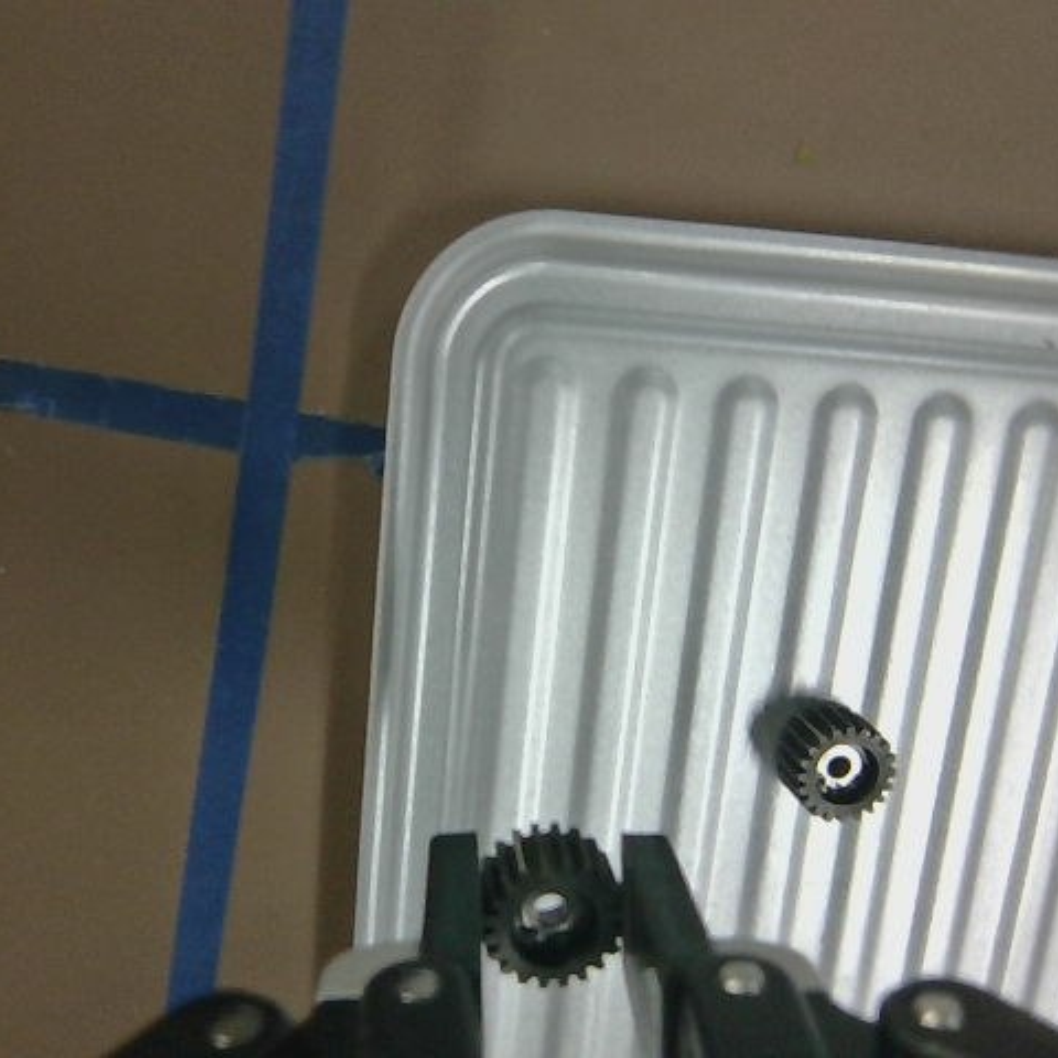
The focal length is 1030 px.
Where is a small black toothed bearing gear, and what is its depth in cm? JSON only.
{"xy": [834, 761], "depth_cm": 21.0}
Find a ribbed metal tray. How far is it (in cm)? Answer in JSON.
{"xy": [713, 468], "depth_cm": 20.4}
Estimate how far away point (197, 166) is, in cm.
18.8
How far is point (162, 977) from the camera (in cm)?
21.9
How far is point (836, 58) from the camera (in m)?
0.191
